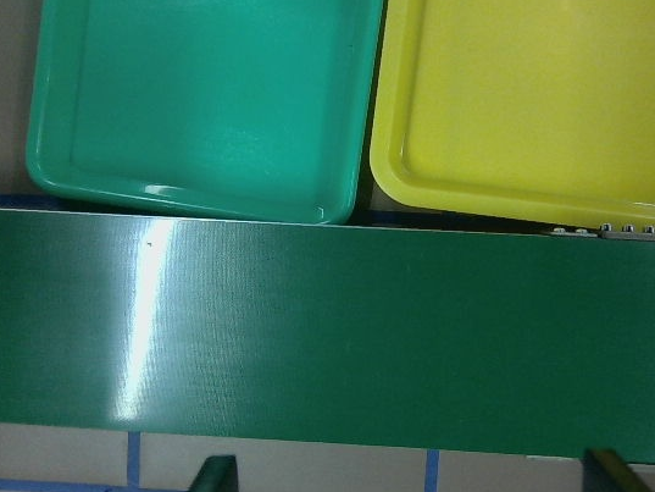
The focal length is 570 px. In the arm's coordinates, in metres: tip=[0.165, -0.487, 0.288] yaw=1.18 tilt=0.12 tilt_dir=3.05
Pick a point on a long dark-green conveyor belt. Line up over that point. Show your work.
Long dark-green conveyor belt: at (475, 342)
Where the gripper would land: (395, 345)
Gap right in the image ≈ 0.053 m
Gap up in the image ≈ 0.001 m
Image right, in the arm's axes = (cos(yaw), sin(yaw)) = (cos(1.18), sin(1.18)) = (0.381, 0.925)
Image up, in the arm's axes = (-sin(yaw), cos(yaw)) = (-0.925, 0.381)
Move = gap right · image right + gap up · image up = 0.053 · (0.381, 0.925) + 0.001 · (-0.925, 0.381) = (0.019, 0.049) m
Target = tip + move = (0.165, -0.487) + (0.019, 0.049) = (0.184, -0.438) m
Distance to move = √(0.019² + 0.049²) = 0.053 m
Already lined up (within 0.02 m)? 0.053 ≥ 0.02, so no
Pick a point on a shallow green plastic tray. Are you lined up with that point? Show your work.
Shallow green plastic tray: at (200, 92)
Where the gripper would land: (395, 345)
Gap right in the image ≈ -0.146 m
Gap up in the image ≈ 0.193 m
Image right, in the arm's axes = (cos(yaw), sin(yaw)) = (cos(1.18), sin(1.18)) = (0.381, 0.925)
Image up, in the arm's axes = (-sin(yaw), cos(yaw)) = (-0.925, 0.381)
Move = gap right · image right + gap up · image up = -0.146 · (0.381, 0.925) + 0.193 · (-0.925, 0.381) = (-0.234, -0.062) m
Target = tip + move = (0.165, -0.487) + (-0.234, -0.062) = (-0.069, -0.549) m
Distance to move = √((-0.234)² + (-0.062)²) = 0.242 m
Lined up (within 0.02 m)? 0.242 ≥ 0.02, so no
